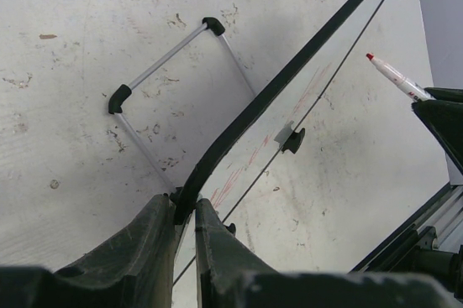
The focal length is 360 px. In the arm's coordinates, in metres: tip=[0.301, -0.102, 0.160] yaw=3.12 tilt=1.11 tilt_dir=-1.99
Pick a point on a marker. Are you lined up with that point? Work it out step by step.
Marker: at (403, 83)
Going straight down, the gripper lands at: (64, 199)
Offset right in the image ≈ 0.203 m
Offset up in the image ≈ 0.090 m
Image right, in the arm's axes = (cos(yaw), sin(yaw)) = (cos(3.12), sin(3.12)) = (-1.000, 0.022)
Image up, in the arm's axes = (-sin(yaw), cos(yaw)) = (-0.022, -1.000)
Move = offset right * image right + offset up * image up = 0.203 * (-1.000, 0.022) + 0.090 * (-0.022, -1.000) = (-0.205, -0.086) m
Goal = tip + move = (0.301, -0.102) + (-0.205, -0.086) = (0.096, -0.188) m
Distance to move = sqrt((-0.205)^2 + (-0.086)^2) = 0.222 m
Lined up (within 0.02 m)? 0.222 >= 0.02, so no
